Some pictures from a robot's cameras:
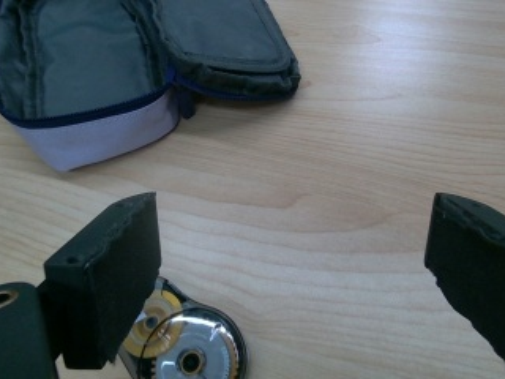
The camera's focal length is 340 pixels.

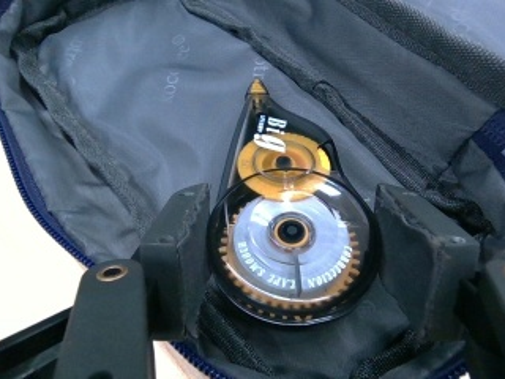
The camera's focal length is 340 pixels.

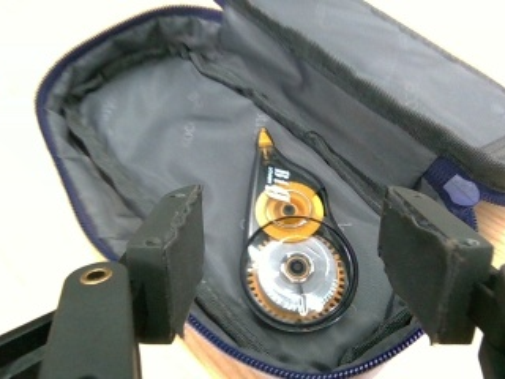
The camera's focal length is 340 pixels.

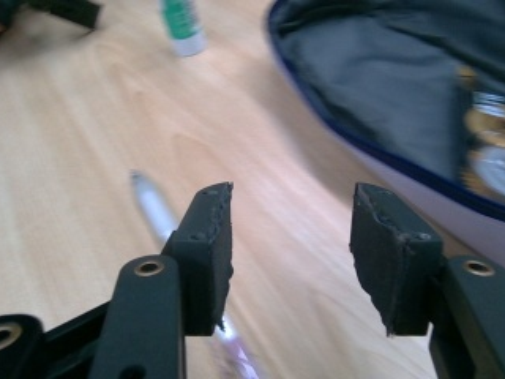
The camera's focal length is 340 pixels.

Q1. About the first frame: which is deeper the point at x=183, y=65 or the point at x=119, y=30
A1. point at x=119, y=30

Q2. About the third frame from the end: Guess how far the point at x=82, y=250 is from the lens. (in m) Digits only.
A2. 0.115

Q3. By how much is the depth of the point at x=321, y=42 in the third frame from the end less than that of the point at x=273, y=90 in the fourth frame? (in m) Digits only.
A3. 0.090

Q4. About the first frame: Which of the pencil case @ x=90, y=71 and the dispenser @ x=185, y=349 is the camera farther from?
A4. pencil case

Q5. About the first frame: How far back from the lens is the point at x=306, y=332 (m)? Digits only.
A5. 0.167

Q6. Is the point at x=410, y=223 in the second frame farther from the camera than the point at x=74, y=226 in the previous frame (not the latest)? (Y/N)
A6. N.

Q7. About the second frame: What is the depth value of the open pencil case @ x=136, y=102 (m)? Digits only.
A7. 0.155

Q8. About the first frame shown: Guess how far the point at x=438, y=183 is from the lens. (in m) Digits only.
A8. 0.202

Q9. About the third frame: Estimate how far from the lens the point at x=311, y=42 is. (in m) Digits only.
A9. 0.161

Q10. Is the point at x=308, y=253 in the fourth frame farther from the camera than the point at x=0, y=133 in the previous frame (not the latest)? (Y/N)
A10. N.

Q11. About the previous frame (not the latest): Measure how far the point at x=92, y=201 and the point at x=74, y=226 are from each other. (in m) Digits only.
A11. 0.038

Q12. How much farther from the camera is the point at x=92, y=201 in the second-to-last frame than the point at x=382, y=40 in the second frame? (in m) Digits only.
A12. 0.046

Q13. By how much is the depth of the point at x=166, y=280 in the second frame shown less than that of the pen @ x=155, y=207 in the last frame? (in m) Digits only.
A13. 0.115

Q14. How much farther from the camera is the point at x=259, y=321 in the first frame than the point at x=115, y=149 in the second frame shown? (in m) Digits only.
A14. 0.029

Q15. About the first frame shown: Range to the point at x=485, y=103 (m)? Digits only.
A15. 0.231

